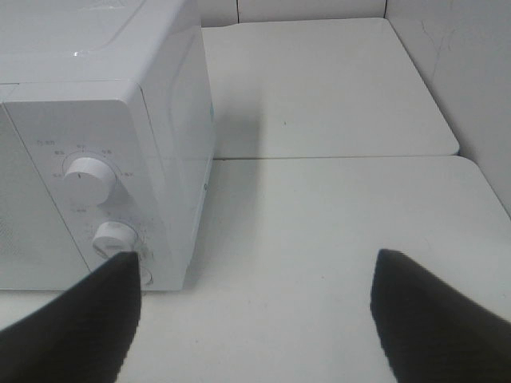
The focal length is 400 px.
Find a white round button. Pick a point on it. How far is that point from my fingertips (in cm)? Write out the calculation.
Where the fingertips would meet: at (256, 280), depth: about 12.0 cm
White round button: at (89, 179), depth: about 30.8 cm
Forward = object depth - fingertip depth = 30.8 - 12.0 = 18.8 cm
Right of the fingertips: about -12.7 cm
Down from the fingertips: about -2.9 cm
Straight-line distance = sqrt(forward^2 + right^2 + down^2) = sqrt(18.8^2 + (-12.7)^2 + (-2.9)^2) = 22.9 cm
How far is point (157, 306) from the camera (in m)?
0.44
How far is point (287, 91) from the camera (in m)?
0.77
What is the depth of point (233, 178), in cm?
59.2
